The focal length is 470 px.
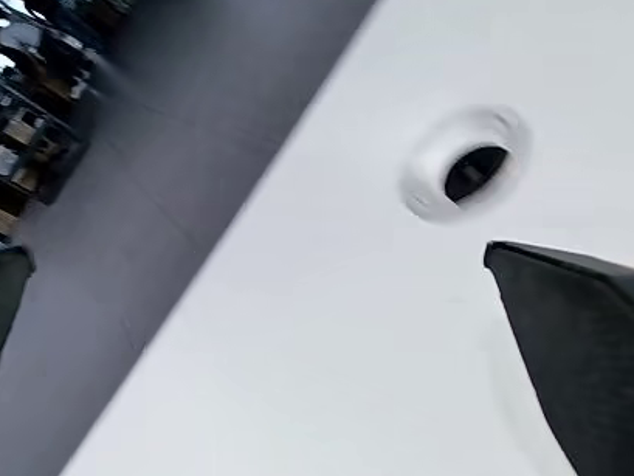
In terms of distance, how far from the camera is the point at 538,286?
83 millimetres

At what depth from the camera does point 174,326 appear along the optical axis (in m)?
0.443

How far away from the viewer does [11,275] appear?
0.294ft

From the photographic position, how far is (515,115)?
27.7cm

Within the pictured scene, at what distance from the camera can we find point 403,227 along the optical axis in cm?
29.1

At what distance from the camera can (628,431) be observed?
0.202ft

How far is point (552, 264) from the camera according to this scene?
7.8cm

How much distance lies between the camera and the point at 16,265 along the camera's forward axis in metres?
0.092
